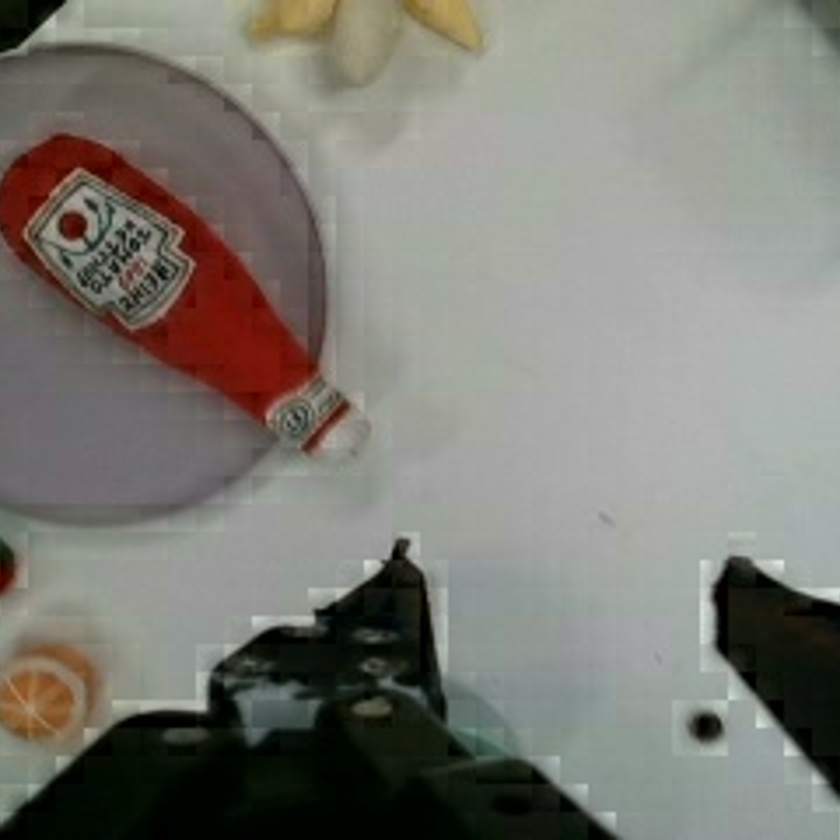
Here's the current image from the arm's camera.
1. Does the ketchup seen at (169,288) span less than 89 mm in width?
yes
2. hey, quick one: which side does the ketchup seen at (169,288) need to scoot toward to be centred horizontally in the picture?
right
